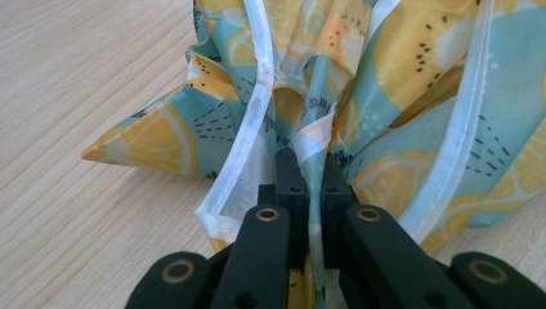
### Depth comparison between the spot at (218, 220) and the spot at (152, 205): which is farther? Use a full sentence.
Between the spot at (218, 220) and the spot at (152, 205), the one lying at greater depth is the spot at (152, 205).

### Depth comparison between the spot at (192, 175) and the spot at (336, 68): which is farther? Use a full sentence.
Between the spot at (192, 175) and the spot at (336, 68), the one lying at greater depth is the spot at (192, 175).

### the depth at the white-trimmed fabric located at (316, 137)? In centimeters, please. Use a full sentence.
The picture puts the white-trimmed fabric located at (316, 137) at a depth of 9.3 centimeters.

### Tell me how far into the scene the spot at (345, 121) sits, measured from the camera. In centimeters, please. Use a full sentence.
The distance between the lens and the spot at (345, 121) is 10.2 centimeters.

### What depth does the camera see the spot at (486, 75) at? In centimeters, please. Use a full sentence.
Looking through the camera, the spot at (486, 75) is about 9.5 centimeters away.

